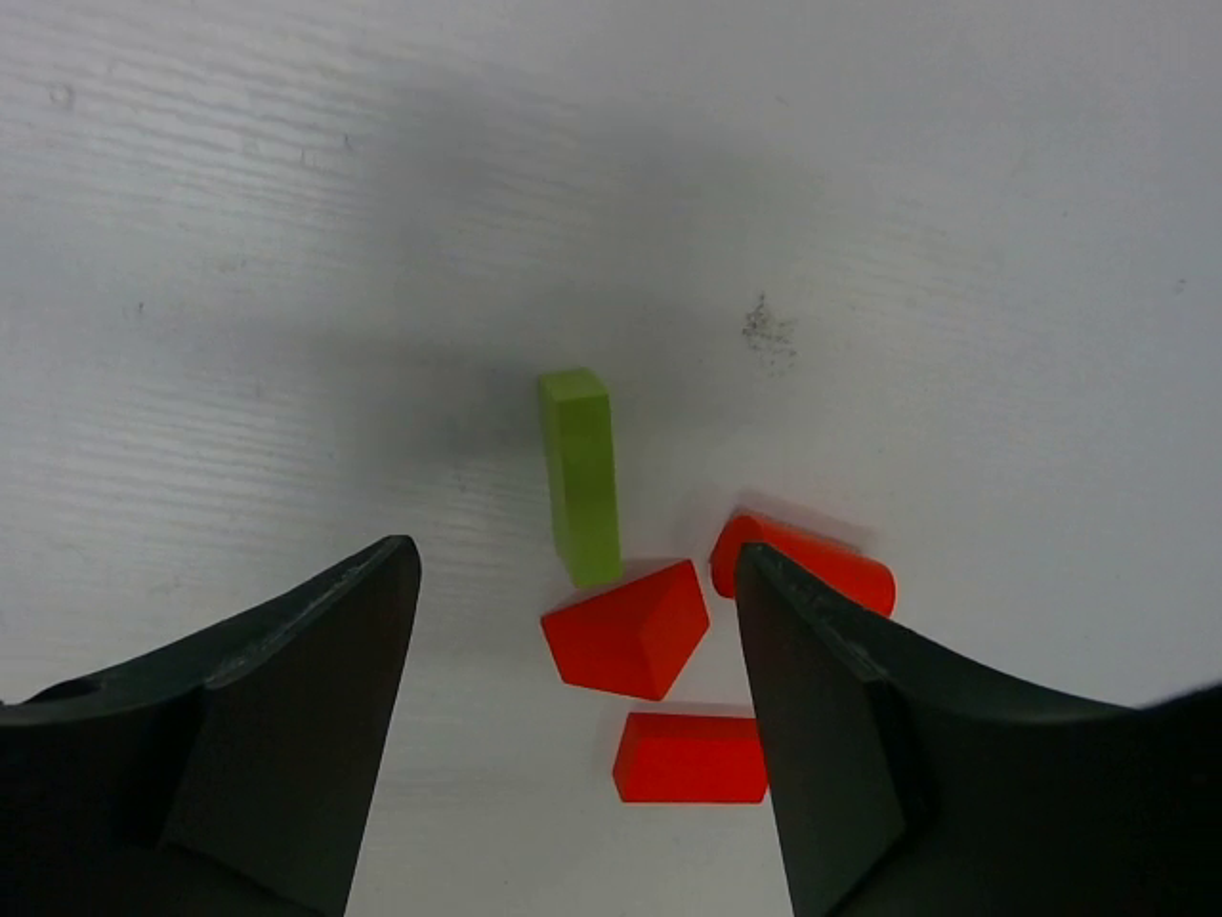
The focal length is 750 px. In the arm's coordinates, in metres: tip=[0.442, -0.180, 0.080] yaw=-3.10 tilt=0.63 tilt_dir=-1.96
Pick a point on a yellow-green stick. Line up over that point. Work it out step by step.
Yellow-green stick: pixel (579, 476)
Where the gripper would land: (523, 472)
Error right in the picture ≈ 0.009 m
Error up in the picture ≈ 0.007 m
Picture right, in the arm's axes = (cos(yaw), sin(yaw)) = (cos(-3.10), sin(-3.10)) = (-0.999, -0.042)
Picture up, in the arm's axes = (-sin(yaw), cos(yaw)) = (0.042, -0.999)
Move = error right * picture right + error up * picture up = 0.009 * (-0.999, -0.042) + 0.007 * (0.042, -0.999) = (-0.009, -0.007) m
Target = tip + move = (0.442, -0.180) + (-0.009, -0.007) = (0.433, -0.187) m
Distance to move = sqrt((-0.009)^2 + (-0.007)^2) = 0.011 m
Lined up before moving (within 0.02 m)? 0.011 < 0.02, so yes
